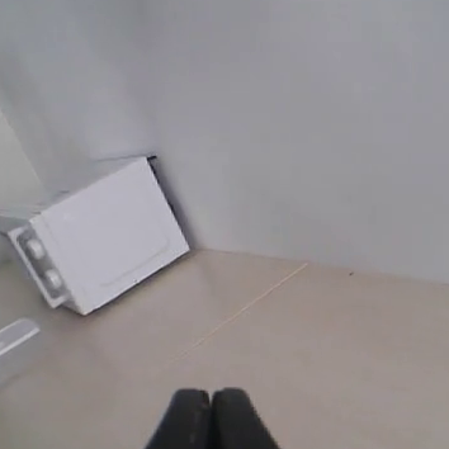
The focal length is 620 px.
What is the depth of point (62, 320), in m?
1.409
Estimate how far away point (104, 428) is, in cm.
92.4
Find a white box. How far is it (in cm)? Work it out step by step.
Position in the image: (86, 244)
Edge pixels: (27, 270), (166, 202)
Apparent size = √((166 − 27)² + (270 − 202)²) = 155 px
Real size ≈ 34.6 cm
Depth = focal length × real size ÷ apparent size = 620 × 34.6 ÷ 155 = 138.4 cm
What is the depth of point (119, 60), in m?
1.292
